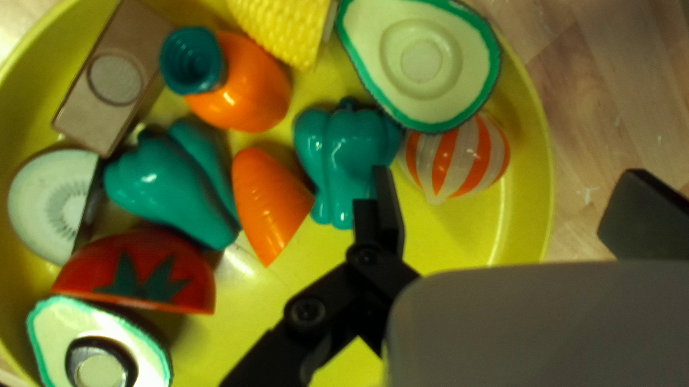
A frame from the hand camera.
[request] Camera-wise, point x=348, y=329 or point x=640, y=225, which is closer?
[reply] point x=348, y=329
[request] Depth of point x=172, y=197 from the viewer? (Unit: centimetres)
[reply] 14.5
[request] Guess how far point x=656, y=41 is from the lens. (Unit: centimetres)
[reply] 19.5
